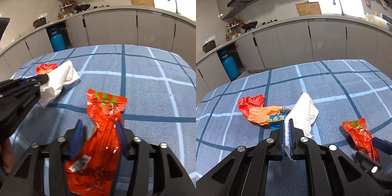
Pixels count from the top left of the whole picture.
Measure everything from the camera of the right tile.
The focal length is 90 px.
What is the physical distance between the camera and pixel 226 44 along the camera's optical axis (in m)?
1.033

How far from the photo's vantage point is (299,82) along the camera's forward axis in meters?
0.268

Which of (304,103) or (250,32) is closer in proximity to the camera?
(304,103)

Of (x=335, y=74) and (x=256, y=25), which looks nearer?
(x=335, y=74)

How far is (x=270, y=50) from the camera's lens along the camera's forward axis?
1195 mm

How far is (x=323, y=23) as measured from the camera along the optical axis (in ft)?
2.422

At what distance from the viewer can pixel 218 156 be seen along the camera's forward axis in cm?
12.3

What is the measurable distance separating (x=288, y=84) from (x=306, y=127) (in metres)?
0.166

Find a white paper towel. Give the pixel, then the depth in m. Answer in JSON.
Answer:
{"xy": [304, 114], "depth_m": 0.141}

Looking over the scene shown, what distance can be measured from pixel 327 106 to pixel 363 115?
0.088 m

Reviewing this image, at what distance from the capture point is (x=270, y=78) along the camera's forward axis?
1.053 feet

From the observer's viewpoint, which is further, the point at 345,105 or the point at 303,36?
the point at 303,36

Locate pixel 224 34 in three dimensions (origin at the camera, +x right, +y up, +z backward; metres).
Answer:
(-1.475, 1.433, -1.260)

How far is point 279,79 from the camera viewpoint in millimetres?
300

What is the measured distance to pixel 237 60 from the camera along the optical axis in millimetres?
1508

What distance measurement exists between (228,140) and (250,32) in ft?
4.810

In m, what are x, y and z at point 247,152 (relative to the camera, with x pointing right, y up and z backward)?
(-0.038, -0.046, -0.061)

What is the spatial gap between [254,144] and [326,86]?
218 mm
